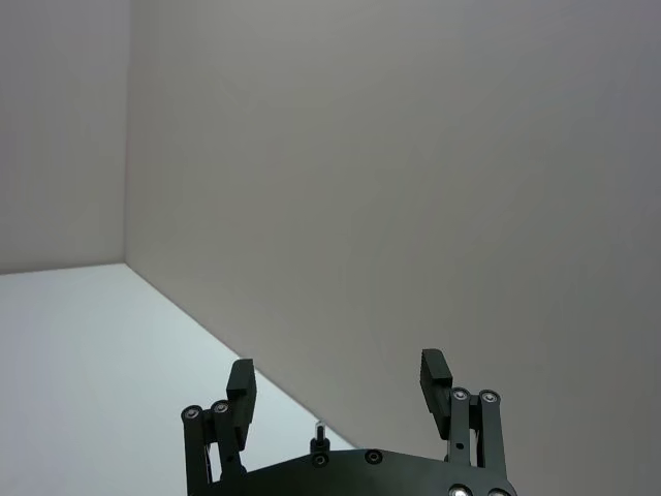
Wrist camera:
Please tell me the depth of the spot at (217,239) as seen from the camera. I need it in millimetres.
Around 578 millimetres

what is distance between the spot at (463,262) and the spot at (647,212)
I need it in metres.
Around 0.122 metres

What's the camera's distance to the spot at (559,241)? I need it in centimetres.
Around 26.8 centimetres

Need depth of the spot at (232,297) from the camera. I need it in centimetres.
Around 56.5 centimetres

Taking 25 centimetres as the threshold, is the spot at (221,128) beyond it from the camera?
Yes

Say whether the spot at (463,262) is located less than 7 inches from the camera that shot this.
No

